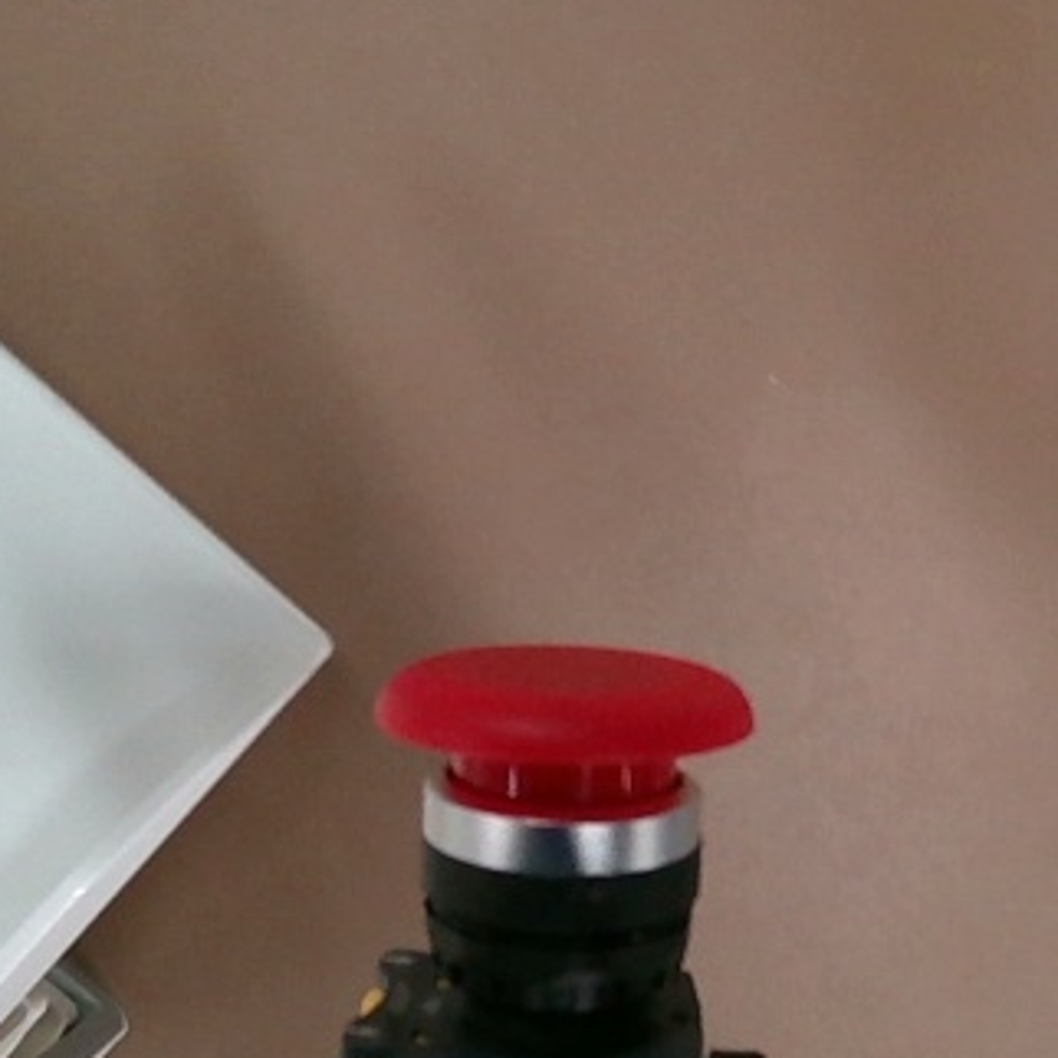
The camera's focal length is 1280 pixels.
1. Quick question, how long is the red-capped button at (547, 727)?
That's around 4 cm.
